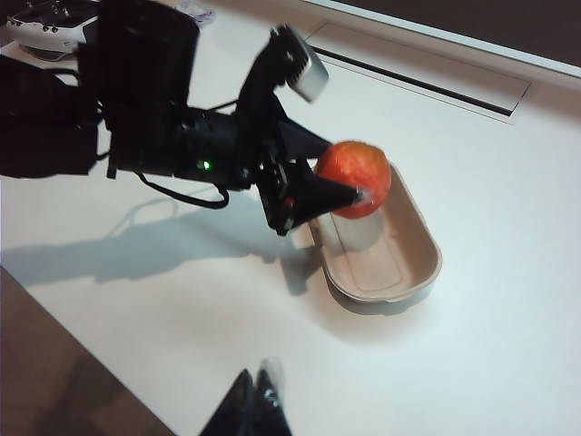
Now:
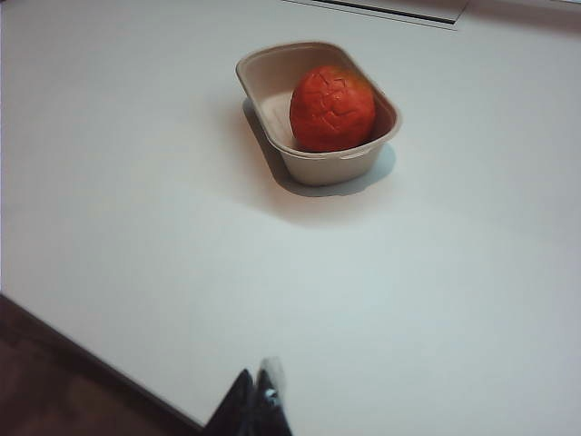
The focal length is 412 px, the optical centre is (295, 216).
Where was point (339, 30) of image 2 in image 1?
[397, 115]
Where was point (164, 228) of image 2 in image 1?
[239, 331]
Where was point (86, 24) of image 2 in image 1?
hidden
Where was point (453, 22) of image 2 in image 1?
[509, 113]
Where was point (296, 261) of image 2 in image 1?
[342, 379]
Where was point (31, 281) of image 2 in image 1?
[141, 370]
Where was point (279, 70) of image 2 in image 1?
hidden
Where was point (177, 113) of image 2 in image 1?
[250, 206]
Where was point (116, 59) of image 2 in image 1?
hidden
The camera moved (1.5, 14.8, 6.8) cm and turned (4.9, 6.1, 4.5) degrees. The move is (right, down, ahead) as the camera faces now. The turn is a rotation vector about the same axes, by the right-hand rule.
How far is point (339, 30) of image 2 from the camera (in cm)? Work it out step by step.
Match in image 1: (397, 115)
Lens distortion: small
Without the rotation = (397, 115) rotated by (-4.9, -6.1, -4.5) degrees = (344, 148)
Shift in y = 148 - 30 = 118 px
Pixels from centre = 148 - 216 = -68 px
Depth = (focal length * move down - pixels from centre * move ahead) / shift = (412 * 14.8 - (-68) * 6.8) / 118 = (6097.6 - (-462.4)) / 118 = 6560 / 118 = 55.6 cm
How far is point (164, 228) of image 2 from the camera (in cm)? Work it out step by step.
Match in image 1: (239, 331)
Lens distortion: small
Without the rotation = (239, 331) rotated by (-4.9, -6.1, -4.5) degrees = (202, 379)
Shift in y = 379 - 228 = 151 px
Pixels from centre = 379 - 216 = 163 px
Depth = (focal length * move down - pixels from centre * move ahead) / shift = (412 * 14.8 - 163 * 6.8) / 151 = (6097.6 - 1108.4) / 151 = 4989.2 / 151 = 33.0 cm
